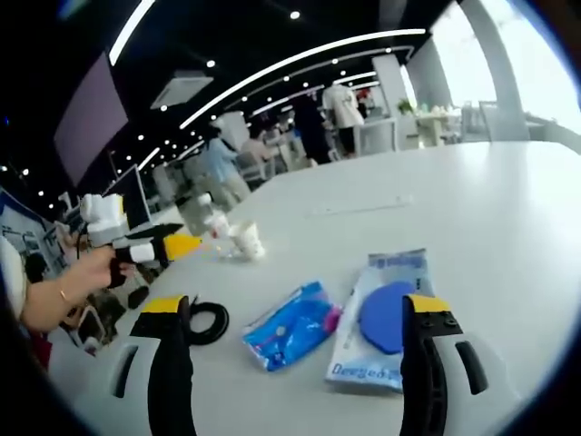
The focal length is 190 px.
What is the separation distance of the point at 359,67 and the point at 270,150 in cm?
421.6

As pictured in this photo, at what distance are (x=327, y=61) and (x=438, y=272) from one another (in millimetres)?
5432

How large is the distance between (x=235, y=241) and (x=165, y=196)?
18.019 feet

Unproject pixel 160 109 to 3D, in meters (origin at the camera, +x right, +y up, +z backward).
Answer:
(-2.880, 2.250, -2.925)

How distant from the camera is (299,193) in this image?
2.515 ft

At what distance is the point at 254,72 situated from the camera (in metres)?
3.391

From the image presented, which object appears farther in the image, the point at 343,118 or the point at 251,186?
the point at 251,186

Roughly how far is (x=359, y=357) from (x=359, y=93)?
5871mm

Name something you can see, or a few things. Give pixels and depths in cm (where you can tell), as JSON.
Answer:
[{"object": "cable coil", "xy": [204, 320]}, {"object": "blue tissue pack", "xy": [290, 324], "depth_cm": 22.0}, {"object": "blue lid", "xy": [381, 318], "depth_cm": 19.3}, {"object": "cup", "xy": [247, 241], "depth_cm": 41.5}]

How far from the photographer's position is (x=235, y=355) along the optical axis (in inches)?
8.52

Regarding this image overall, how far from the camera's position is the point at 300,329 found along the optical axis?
0.707ft

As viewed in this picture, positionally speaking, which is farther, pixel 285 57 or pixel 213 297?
pixel 285 57

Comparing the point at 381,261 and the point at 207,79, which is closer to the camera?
the point at 381,261

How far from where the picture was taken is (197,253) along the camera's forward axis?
57.0 cm

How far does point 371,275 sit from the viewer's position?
266mm

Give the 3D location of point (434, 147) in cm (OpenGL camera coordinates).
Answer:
(72.1, 34.3, -75.4)

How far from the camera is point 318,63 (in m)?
3.872

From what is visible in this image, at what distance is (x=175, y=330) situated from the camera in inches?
2.40
